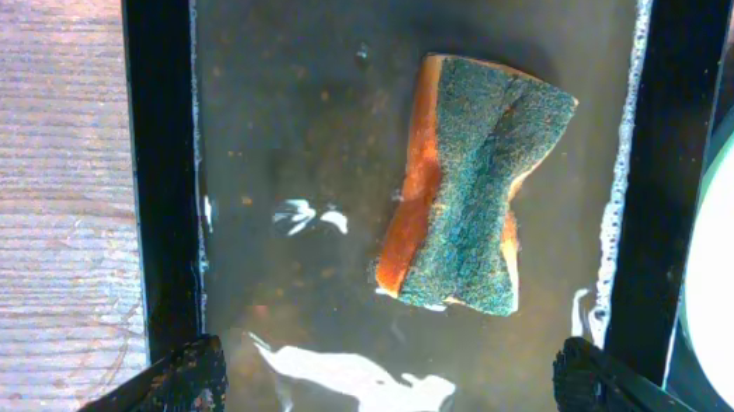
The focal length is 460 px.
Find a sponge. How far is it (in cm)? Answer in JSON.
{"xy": [491, 115], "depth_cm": 15.5}
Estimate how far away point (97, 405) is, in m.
0.064
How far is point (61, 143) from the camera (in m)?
0.168
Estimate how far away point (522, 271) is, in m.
0.198
